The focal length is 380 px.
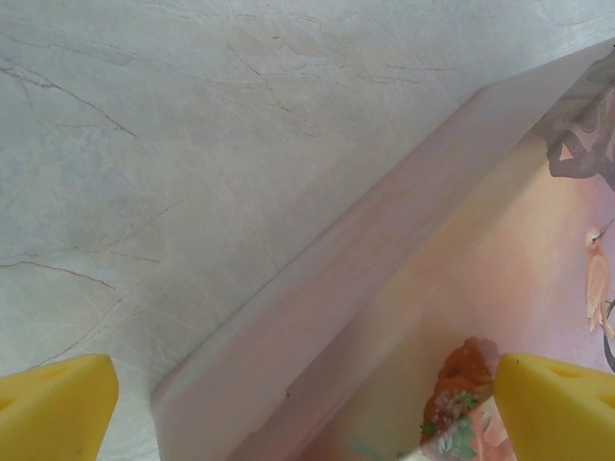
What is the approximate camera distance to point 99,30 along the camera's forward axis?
0.130m

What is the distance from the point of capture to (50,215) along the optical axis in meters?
0.124

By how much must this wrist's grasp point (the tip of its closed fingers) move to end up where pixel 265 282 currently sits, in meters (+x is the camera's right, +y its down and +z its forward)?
(-0.016, -0.014, 0.065)

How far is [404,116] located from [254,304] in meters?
0.117

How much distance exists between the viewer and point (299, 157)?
0.163m

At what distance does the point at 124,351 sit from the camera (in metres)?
0.135

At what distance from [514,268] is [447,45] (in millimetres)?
149

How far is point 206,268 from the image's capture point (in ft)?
0.482

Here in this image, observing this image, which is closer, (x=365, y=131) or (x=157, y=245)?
(x=157, y=245)

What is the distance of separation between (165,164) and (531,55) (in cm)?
22.7

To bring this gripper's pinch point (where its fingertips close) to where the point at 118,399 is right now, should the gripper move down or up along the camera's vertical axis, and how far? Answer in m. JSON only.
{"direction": "down", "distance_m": 0.025}

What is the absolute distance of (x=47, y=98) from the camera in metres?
0.124

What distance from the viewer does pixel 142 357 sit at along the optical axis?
137 millimetres

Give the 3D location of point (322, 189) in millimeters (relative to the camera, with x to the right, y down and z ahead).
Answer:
(9, -19, 168)

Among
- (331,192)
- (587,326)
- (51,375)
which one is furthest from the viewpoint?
(331,192)

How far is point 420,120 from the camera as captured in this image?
0.192m

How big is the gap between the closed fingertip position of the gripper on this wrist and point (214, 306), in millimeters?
66

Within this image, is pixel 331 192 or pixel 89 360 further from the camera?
pixel 331 192

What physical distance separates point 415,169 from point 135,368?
0.136 metres

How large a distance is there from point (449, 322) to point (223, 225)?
0.092m

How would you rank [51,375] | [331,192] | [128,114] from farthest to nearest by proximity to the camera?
1. [331,192]
2. [128,114]
3. [51,375]

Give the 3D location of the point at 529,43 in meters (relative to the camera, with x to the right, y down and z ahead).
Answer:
(0.140, -0.115, 0.229)

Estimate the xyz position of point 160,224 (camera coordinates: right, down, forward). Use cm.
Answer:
(-5.2, -0.3, 13.9)

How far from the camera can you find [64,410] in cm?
7.5

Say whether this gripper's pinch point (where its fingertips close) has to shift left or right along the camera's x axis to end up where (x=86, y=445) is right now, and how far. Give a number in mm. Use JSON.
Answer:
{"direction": "left", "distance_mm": 48}

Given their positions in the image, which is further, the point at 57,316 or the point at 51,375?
the point at 57,316

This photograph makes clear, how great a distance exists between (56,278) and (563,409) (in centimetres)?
14.4
